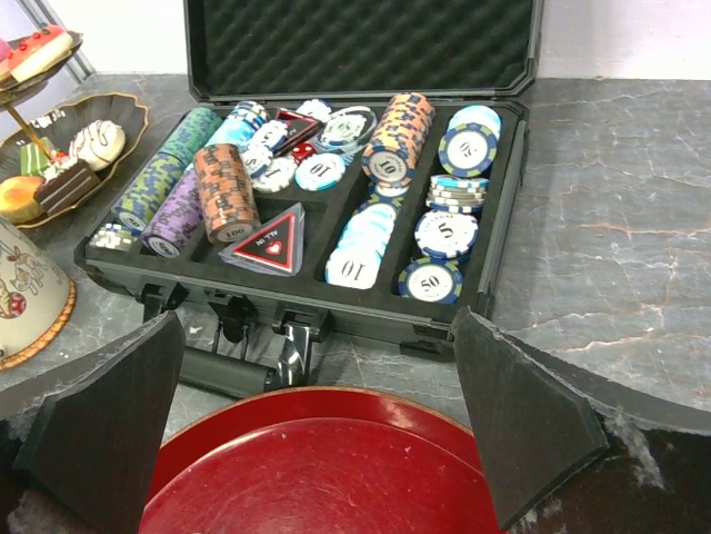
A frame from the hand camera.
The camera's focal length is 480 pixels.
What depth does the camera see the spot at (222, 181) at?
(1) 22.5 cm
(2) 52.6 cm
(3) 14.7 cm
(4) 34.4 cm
4
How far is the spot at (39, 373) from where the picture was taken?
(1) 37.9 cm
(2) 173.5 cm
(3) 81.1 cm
1
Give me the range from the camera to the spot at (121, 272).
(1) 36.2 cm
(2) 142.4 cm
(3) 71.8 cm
1
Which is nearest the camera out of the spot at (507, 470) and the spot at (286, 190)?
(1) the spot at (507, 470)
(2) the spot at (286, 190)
1
